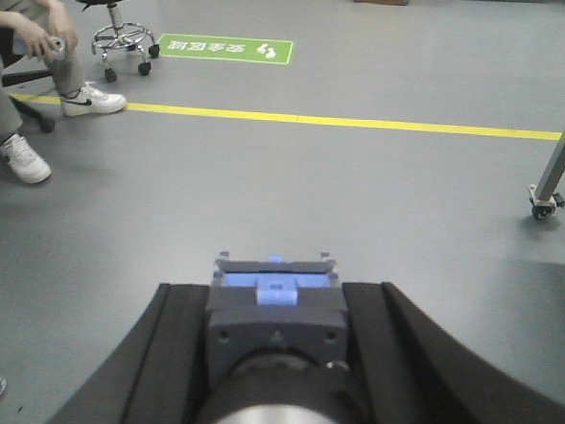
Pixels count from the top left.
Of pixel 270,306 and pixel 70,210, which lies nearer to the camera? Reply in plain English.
Of pixel 270,306 and pixel 70,210, the camera is closer to pixel 270,306.
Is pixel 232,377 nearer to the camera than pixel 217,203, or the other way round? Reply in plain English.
From the camera's viewpoint, the closer of pixel 217,203 and pixel 232,377 is pixel 232,377.
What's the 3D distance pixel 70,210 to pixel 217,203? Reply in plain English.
The straight-line distance between pixel 70,210 and pixel 217,203 is 0.52 m.
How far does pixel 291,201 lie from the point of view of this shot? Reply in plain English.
The z-distance from the camera to pixel 291,201 is 1.70 m.
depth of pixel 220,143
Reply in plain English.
The depth of pixel 220,143 is 1.95 m.
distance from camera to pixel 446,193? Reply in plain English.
Pixel 446,193 is at a depth of 1.74 m.
